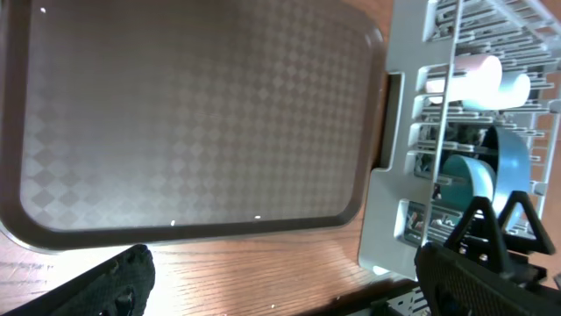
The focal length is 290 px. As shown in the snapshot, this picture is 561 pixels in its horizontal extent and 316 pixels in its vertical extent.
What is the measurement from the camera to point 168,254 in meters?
0.30

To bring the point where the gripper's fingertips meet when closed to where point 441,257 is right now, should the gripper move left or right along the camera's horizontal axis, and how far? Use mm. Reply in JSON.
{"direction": "right", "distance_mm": 47}

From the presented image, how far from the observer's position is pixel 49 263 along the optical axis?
0.24 metres

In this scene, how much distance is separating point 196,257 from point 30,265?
0.14 metres

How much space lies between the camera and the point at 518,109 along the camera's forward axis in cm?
64.4

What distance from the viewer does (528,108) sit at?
0.64 m

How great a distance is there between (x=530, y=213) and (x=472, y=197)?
82mm

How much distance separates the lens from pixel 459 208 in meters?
0.44

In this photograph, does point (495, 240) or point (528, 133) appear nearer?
point (495, 240)

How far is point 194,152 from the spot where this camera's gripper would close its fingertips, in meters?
0.23

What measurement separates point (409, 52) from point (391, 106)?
0.08m

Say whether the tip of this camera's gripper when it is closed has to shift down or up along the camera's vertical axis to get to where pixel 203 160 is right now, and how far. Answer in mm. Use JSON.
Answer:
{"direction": "up", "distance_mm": 32}

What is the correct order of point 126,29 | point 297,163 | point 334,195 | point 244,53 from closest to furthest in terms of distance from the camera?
point 126,29 → point 244,53 → point 297,163 → point 334,195

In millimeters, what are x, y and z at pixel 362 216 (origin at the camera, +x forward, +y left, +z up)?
(455, -128, -92)

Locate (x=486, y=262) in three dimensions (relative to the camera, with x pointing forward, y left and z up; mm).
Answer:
(287, -208, -105)

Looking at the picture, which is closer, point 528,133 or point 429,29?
point 429,29

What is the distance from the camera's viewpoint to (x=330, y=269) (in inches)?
17.19

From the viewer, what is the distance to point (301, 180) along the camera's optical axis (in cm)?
38.0

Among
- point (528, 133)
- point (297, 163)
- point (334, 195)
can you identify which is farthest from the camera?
point (528, 133)

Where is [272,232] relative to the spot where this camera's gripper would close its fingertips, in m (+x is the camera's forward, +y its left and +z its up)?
(0.263, 0.012, -0.058)

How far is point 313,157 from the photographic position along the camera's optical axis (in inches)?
15.18

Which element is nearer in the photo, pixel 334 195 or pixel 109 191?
pixel 109 191

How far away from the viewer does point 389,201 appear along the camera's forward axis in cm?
42.0

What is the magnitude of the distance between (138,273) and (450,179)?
1.451 ft

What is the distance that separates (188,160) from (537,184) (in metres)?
0.77

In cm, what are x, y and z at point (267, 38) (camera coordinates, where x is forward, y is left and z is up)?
(32.6, 1.7, 13.8)

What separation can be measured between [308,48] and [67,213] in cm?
30.9
